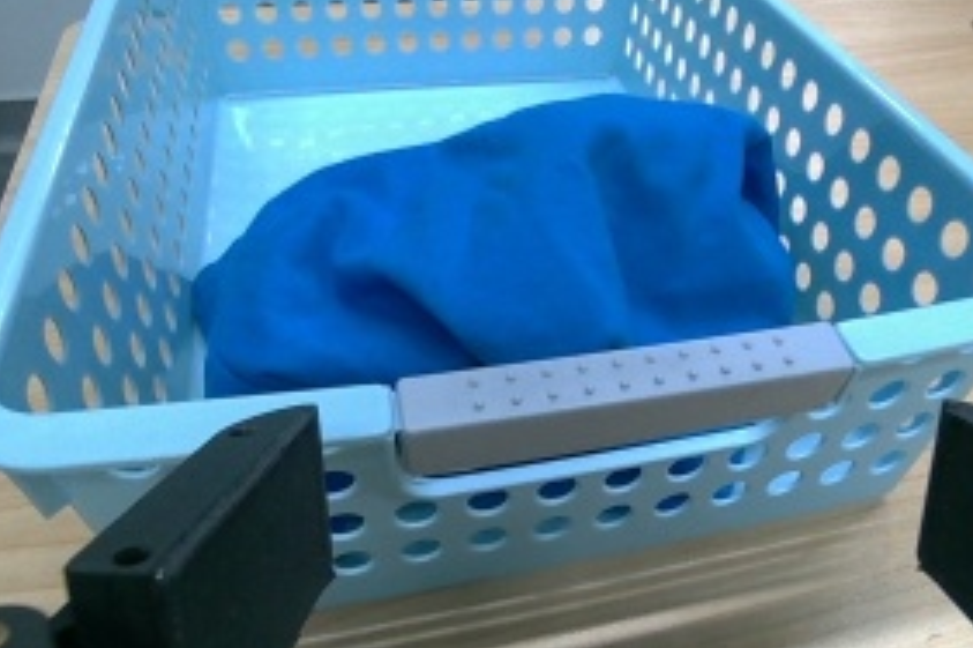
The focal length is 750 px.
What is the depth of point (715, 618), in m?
0.186
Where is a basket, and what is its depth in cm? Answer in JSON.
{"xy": [237, 81], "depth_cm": 33.8}
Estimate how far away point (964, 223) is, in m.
0.181
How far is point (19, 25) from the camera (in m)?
1.321
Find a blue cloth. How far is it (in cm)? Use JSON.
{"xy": [555, 233], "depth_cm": 15.1}
